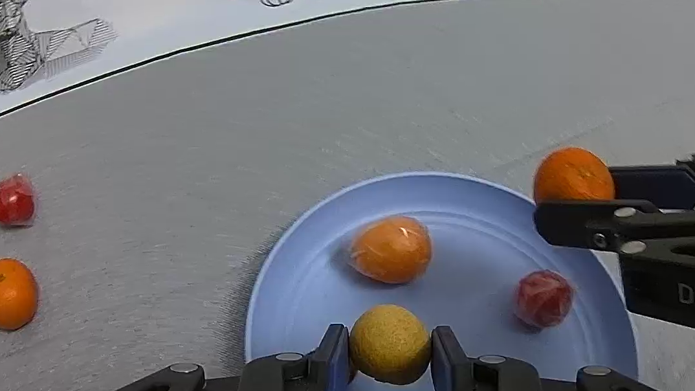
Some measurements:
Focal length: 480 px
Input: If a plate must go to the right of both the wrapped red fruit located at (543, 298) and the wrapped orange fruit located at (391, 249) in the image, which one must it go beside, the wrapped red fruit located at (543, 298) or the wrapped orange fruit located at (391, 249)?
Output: the wrapped red fruit
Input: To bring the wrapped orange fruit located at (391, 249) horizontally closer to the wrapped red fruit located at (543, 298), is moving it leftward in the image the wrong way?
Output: yes
